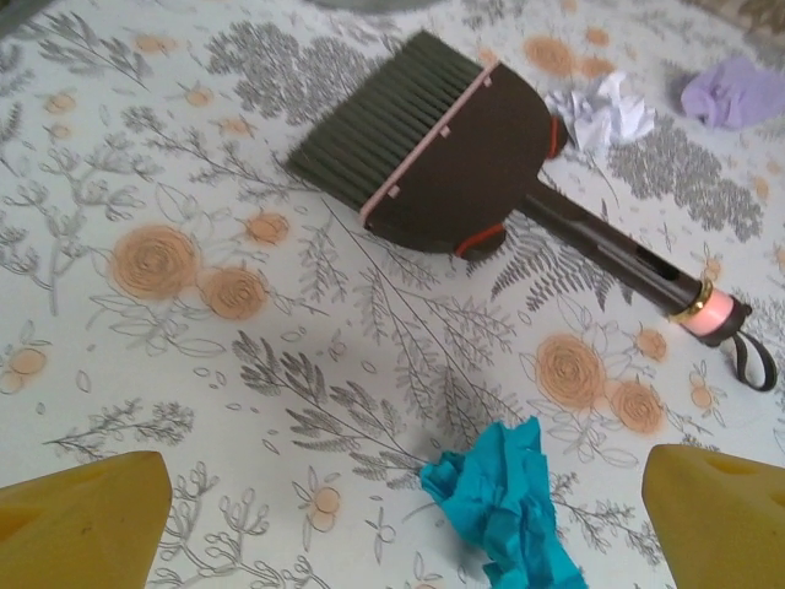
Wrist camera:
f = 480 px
### For someone standing in front of the camera and facing it, is the lilac wad @ (736, 88) to their right or left?
Left

### Suppose a robot labels objects in order along a horizontal pass, and the white wad @ (601, 111) gets an earlier label than the lilac wad @ (736, 88). Did it start at the left or right?
Left

### For the lilac wad @ (736, 88) and the teal wad @ (503, 501) to be equally far from the camera by moving only the lilac wad @ (736, 88), should the lilac wad @ (736, 88) go toward the camera or away from the camera?
Toward the camera

### With fake shallow focus locked on the nearest part of the scene, which of the teal wad @ (503, 501) or the lilac wad @ (736, 88) would look crisper?
The teal wad

